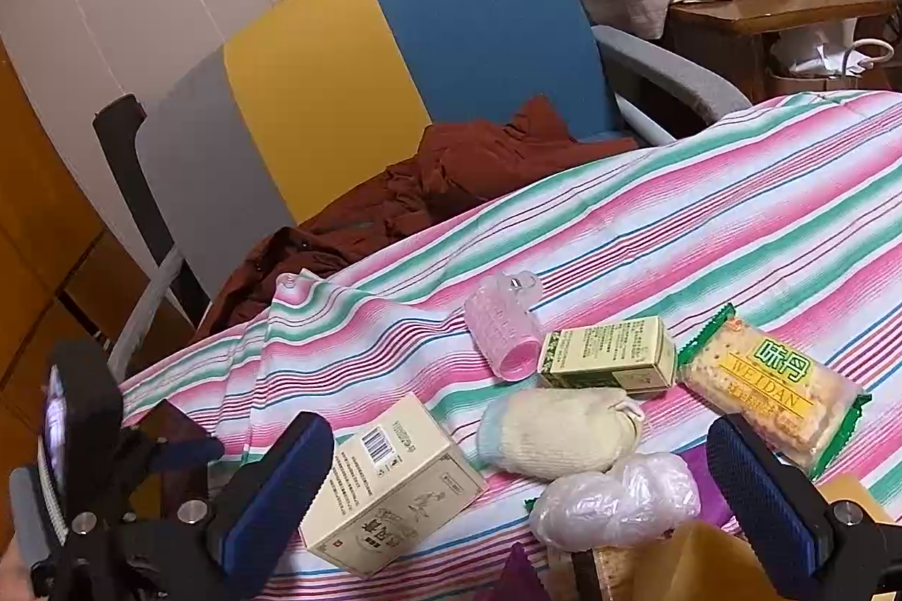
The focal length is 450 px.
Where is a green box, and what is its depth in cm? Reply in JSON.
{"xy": [608, 356], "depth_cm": 21.5}
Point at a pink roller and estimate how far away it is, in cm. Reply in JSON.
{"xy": [503, 331], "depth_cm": 25.7}
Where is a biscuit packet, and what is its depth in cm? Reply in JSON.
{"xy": [772, 393], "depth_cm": 18.4}
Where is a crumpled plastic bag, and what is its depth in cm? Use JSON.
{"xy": [616, 502], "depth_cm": 14.4}
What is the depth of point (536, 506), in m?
0.159
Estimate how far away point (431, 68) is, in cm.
74.0
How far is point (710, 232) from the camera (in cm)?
29.3
